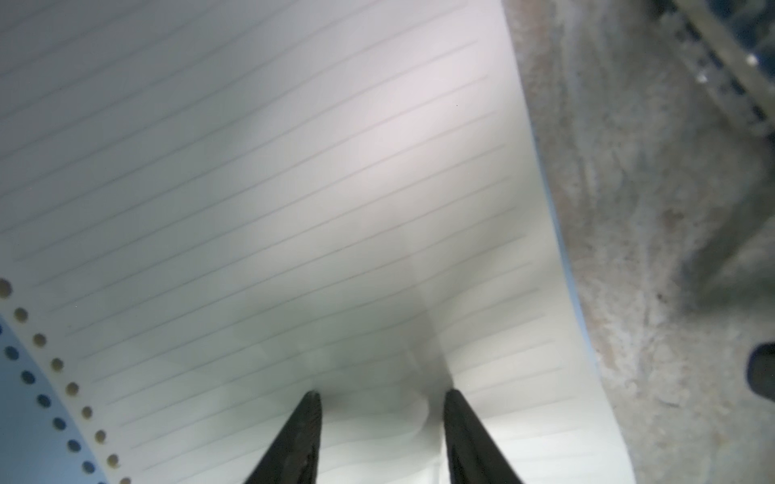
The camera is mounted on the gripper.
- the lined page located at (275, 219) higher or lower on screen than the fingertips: higher
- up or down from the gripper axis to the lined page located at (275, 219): up
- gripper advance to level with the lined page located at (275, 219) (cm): 1.4
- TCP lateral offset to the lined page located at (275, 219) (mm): left 32
